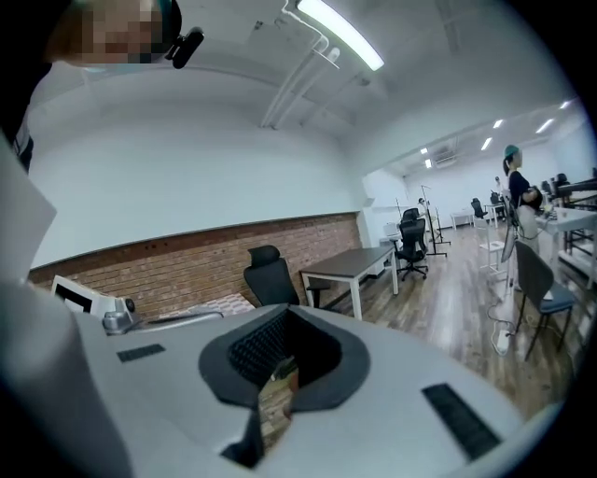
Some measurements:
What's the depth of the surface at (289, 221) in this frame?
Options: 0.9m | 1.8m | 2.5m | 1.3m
1.8m

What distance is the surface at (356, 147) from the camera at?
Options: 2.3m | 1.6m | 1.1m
2.3m

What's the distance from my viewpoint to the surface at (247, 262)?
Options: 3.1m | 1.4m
1.4m

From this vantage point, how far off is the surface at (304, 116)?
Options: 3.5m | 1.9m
1.9m

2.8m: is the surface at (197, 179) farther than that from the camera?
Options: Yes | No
No

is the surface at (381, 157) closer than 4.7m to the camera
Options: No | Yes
Yes

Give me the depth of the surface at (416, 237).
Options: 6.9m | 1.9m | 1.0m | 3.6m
1.9m

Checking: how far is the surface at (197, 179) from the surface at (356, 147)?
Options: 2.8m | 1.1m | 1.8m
2.8m

